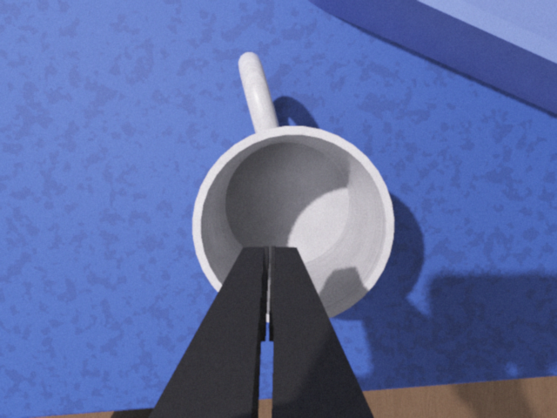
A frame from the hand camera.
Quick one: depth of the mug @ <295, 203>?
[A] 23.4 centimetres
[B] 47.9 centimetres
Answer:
[A]
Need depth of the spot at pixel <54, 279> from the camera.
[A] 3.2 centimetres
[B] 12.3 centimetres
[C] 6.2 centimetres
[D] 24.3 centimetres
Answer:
[D]
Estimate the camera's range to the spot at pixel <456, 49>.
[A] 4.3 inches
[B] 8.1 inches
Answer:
[B]
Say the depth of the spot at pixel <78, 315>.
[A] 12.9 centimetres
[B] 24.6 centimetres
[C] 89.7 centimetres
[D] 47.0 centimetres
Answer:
[B]
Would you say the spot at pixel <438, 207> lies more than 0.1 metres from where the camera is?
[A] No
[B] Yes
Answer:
[B]
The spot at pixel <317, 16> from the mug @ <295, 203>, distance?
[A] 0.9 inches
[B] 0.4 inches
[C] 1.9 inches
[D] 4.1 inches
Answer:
[D]
